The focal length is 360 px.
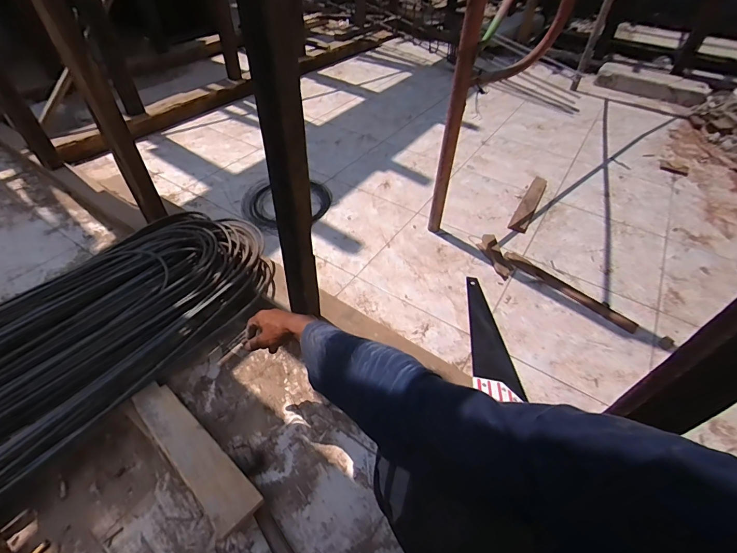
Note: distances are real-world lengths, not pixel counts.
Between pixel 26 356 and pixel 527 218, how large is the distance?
147.4cm

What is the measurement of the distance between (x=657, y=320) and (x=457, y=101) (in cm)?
83.3

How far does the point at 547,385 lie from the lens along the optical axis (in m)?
0.890

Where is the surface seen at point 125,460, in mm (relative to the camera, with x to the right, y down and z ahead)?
(-493, 372, 737)

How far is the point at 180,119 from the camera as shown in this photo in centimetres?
179.8

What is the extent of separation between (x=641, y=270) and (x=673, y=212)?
1.513 ft

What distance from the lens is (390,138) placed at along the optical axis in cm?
175.3

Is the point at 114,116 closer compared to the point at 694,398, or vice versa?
the point at 694,398

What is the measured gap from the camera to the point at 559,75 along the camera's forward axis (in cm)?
220.2

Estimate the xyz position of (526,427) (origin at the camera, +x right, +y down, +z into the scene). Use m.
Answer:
(0.131, 0.124, 0.300)

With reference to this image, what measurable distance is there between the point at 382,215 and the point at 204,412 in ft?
2.838

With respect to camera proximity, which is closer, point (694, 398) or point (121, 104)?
point (694, 398)

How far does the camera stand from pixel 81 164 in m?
1.503

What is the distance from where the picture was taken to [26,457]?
0.681m

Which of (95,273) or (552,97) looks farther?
(552,97)

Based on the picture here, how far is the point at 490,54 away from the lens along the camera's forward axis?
230.6 centimetres

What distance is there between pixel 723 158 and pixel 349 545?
2153mm

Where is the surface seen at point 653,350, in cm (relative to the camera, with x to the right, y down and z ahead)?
(76.2, 19.8, 97.1)

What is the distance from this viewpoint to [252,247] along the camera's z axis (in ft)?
3.273

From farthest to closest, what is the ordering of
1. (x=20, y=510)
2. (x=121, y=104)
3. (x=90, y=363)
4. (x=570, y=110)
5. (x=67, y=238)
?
(x=570, y=110)
(x=121, y=104)
(x=67, y=238)
(x=90, y=363)
(x=20, y=510)

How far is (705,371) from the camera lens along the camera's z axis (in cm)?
39.2

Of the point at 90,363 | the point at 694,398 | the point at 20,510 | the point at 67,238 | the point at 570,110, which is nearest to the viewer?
the point at 694,398

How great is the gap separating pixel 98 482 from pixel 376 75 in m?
2.417
